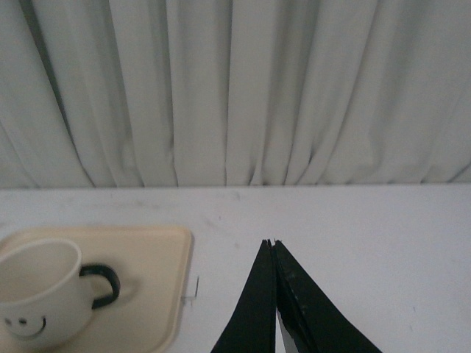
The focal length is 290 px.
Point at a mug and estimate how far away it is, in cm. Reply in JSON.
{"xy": [48, 303], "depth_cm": 29.6}
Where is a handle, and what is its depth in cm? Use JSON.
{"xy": [101, 270], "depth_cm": 33.3}
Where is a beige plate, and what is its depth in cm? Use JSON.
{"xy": [148, 257], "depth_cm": 45.5}
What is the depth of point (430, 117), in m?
0.525
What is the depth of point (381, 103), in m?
0.519
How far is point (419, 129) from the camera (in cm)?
54.1
